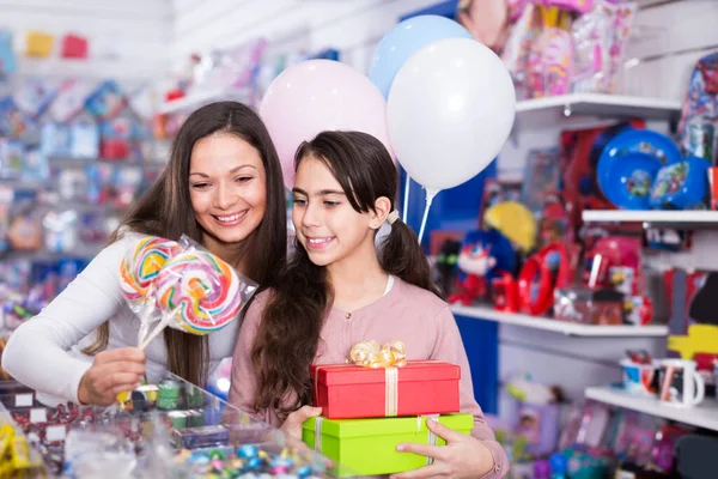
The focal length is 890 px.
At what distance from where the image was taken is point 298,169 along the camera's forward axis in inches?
81.8

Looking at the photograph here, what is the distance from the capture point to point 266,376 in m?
2.03

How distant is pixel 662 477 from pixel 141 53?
18.4 ft

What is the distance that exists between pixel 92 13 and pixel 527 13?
15.4ft

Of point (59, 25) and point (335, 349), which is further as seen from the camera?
point (59, 25)

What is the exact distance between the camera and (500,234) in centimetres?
361

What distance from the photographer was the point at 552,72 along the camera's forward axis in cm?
311

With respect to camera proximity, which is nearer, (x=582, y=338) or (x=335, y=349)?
(x=335, y=349)

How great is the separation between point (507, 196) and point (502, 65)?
1466 mm

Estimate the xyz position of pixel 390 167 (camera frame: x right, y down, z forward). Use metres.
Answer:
(0.08, -0.17, 2.13)

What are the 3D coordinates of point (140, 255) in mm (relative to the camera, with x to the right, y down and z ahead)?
(-449, 33, 1822)

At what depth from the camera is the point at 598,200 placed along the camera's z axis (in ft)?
10.6

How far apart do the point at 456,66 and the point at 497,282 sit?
1.37 metres

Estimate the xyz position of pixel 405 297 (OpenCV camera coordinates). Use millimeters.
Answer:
(113, 142, 2176)

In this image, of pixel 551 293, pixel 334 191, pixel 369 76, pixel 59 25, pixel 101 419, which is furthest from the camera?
pixel 59 25

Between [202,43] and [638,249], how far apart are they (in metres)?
4.54

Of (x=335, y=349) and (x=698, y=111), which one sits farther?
(x=698, y=111)

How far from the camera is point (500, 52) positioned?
11.0 ft

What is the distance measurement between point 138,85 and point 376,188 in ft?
17.5

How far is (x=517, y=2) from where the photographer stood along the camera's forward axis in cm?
326

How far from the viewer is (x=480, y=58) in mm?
2285

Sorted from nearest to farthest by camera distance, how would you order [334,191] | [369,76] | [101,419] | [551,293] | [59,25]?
1. [101,419]
2. [334,191]
3. [369,76]
4. [551,293]
5. [59,25]

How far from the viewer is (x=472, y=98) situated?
2.27m
